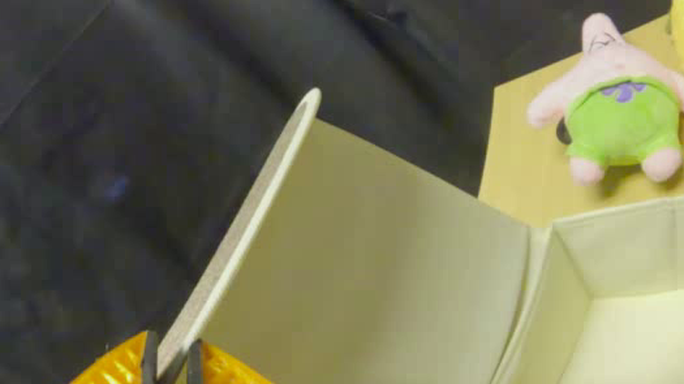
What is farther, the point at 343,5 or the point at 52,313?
the point at 343,5

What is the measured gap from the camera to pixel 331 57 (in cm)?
73.6

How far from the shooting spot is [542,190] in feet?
1.679

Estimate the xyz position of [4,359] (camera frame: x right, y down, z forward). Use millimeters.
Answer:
(-472, 313, 449)

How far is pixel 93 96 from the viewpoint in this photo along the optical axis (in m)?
0.537

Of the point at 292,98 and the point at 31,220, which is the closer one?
the point at 31,220

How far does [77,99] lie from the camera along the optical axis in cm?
52.5

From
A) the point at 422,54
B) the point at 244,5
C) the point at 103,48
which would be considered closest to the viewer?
the point at 103,48

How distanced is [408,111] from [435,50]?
150 mm

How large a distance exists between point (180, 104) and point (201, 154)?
0.308 ft

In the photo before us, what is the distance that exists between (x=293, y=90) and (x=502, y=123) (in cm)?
35.4

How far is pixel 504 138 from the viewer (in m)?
0.614

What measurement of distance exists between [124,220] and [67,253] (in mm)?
103

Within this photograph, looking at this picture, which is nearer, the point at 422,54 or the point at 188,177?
the point at 188,177

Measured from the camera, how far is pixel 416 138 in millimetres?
844

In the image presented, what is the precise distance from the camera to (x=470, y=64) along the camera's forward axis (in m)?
0.793

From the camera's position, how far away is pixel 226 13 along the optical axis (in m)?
0.642

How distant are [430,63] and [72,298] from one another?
802 millimetres

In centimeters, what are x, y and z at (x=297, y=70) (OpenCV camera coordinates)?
(-6.7, -23.7, 70.9)

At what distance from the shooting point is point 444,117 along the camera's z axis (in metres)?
0.883

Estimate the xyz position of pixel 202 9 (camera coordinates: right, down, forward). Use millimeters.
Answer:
(-210, -349, 623)

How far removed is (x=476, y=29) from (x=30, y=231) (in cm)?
84.9

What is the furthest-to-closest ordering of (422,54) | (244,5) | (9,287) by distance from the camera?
(422,54)
(244,5)
(9,287)
